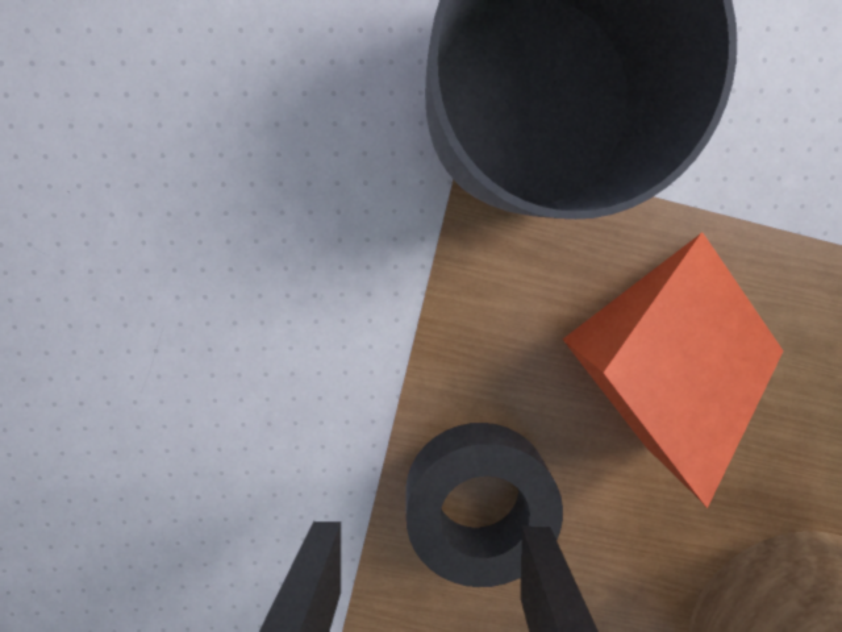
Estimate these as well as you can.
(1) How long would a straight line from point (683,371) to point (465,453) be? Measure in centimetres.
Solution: 7.6
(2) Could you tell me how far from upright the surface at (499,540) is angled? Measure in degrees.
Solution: 0
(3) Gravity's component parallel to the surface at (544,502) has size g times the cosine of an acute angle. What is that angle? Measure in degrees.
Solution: 90
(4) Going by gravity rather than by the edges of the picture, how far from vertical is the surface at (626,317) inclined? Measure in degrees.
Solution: 0
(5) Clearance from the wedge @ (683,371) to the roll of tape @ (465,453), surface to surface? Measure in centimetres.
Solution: 3.3
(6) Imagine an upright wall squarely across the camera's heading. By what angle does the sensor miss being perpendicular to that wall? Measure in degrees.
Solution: 11
